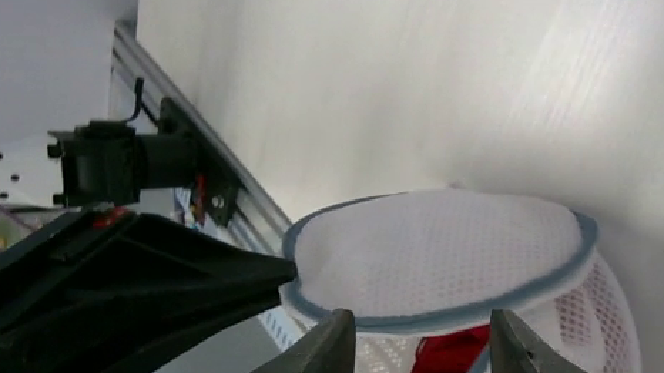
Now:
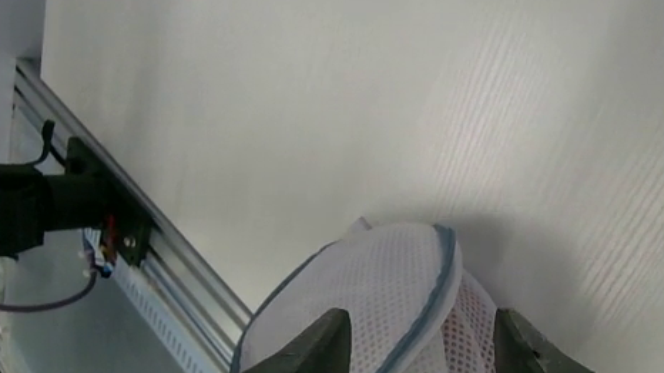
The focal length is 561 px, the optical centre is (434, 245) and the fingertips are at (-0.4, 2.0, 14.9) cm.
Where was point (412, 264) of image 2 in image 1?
[520, 236]
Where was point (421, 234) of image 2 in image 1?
[535, 209]
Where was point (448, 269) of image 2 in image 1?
[582, 254]
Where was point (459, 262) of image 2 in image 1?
[596, 248]
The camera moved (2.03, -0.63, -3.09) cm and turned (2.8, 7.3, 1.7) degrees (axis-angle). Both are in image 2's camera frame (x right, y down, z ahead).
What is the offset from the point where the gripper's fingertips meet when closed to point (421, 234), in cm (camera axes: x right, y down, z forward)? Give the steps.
In image 1: (535, 209)
Lens distortion: small
Without the rotation = (535, 209) rotated by (-2.8, -7.3, -1.7) degrees = (462, 235)
Disparity in x = 462 - 421 = 41 px
Pixels from centre = 462 - 434 = 28 px
Depth = (focal length * move right - pixels from centre * move ahead) / disparity = (561 * 2.03 - 28 * (-3.09)) / 41 = (1138.83 - (-86.52)) / 41 = 1225.35 / 41 = 29.9 cm
Right of the camera = (x - centre x) * depth / focal length = (421 - 434) * 29.9 / 561 = -0.7 cm
Down from the camera = (y - centre y) * depth / focal length = (234 - 245) * 29.9 / 561 = -0.6 cm
Offset = (right, down, depth) - fingertips = (-0.7, -0.6, 29.9) - (-0.4, 2.0, 14.9) = (-0.3, -2.6, 15.0) cm
Between the fingers? no
